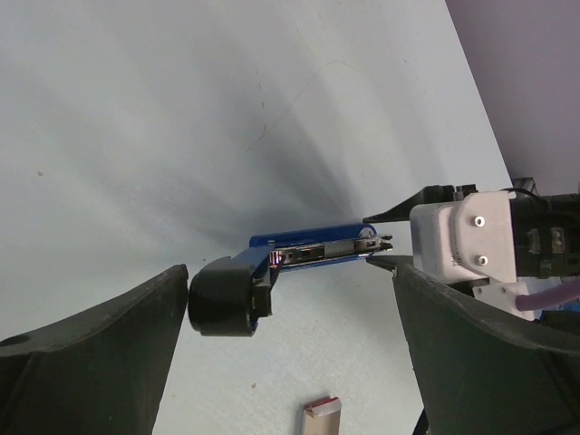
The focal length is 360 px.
* **camera depth of the surface at (330, 323) (cm):** 34
* **foreground pick, the surface at (292, 262) vs the surface at (314, 274):** surface at (292, 262)
* **greater camera distance (the surface at (292, 254), the surface at (445, 133)):** surface at (445, 133)
* **distance from camera to the surface at (548, 340) (cm):** 7
* **depth reading for the surface at (66, 406) (cm):** 7
* **direct distance the surface at (445, 133)–the surface at (548, 340) (cm):** 45
